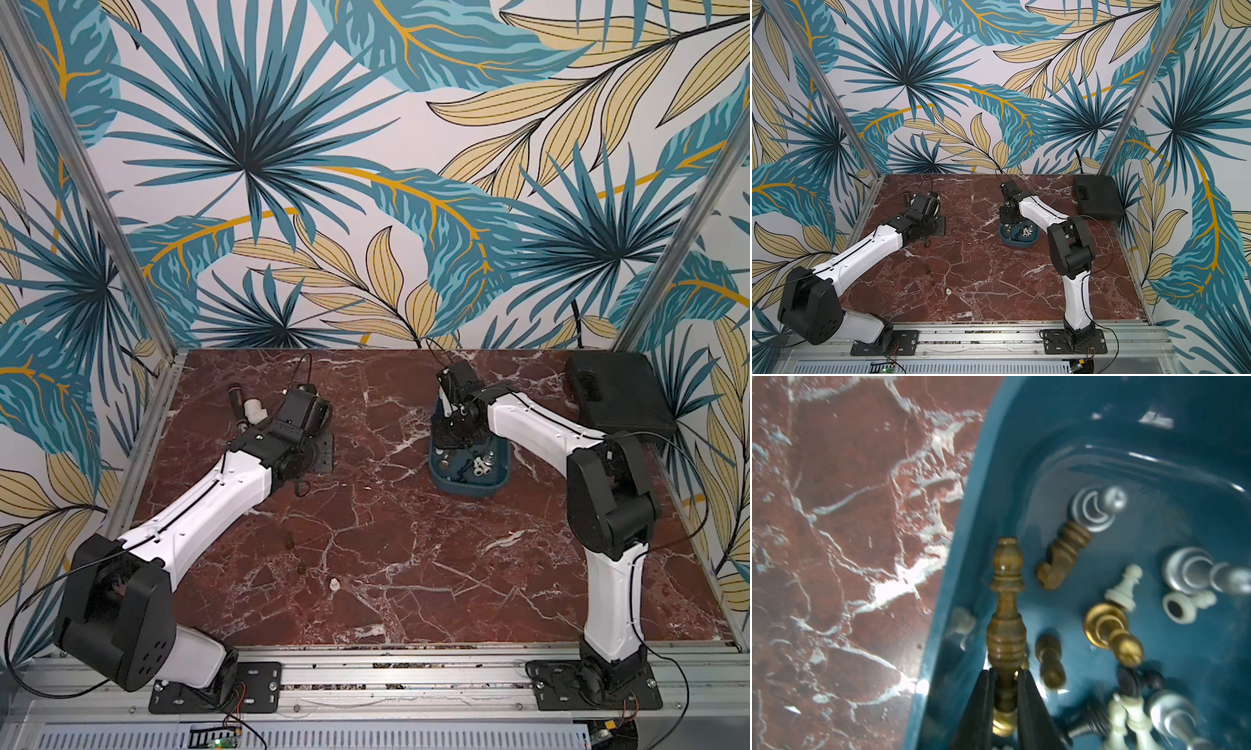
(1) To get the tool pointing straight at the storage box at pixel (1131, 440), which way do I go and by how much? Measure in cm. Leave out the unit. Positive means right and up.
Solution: 6.8, 9.1
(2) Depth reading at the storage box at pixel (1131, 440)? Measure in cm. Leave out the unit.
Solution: 11.3
